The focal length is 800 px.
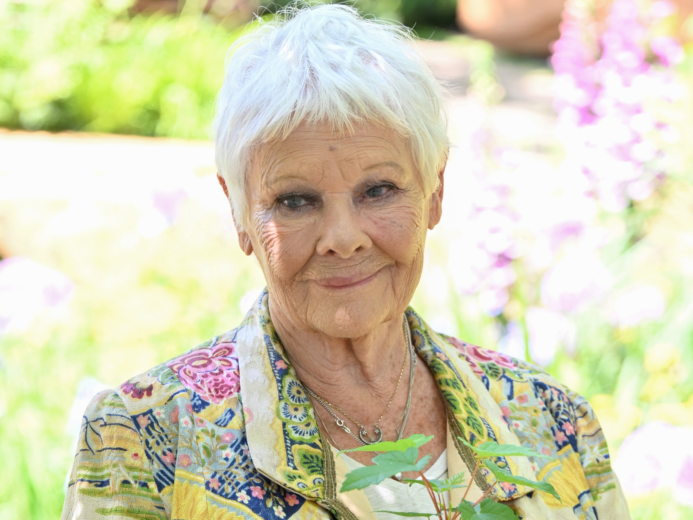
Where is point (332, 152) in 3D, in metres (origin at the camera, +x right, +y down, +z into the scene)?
(-0.03, -0.20, 1.51)

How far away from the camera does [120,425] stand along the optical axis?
1.47m

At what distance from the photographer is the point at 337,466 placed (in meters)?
1.55

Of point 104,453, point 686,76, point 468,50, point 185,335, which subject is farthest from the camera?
point 468,50

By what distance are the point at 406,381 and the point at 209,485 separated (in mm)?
537

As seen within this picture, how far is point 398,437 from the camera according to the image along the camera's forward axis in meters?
1.71

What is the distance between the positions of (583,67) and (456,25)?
12.9 metres

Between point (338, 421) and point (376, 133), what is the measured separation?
0.60 metres

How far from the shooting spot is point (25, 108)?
7113mm

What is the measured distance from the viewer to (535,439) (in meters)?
1.79

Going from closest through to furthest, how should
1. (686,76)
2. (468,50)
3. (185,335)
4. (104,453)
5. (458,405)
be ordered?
(104,453) < (458,405) < (185,335) < (686,76) < (468,50)

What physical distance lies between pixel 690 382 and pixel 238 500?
9.59ft

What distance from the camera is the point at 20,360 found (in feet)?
12.0

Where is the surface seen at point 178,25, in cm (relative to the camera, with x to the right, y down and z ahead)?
(-182, -255, 865)

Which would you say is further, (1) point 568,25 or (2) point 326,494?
(1) point 568,25

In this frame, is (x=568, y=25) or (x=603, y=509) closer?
(x=603, y=509)

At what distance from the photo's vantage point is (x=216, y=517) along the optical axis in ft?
4.67

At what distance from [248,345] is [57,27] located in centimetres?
641

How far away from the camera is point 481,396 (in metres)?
1.80

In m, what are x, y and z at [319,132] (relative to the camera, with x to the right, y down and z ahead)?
(-0.05, -0.24, 1.51)

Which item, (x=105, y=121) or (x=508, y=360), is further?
(x=105, y=121)

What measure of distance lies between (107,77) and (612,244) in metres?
5.01

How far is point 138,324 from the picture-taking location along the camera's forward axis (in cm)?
400
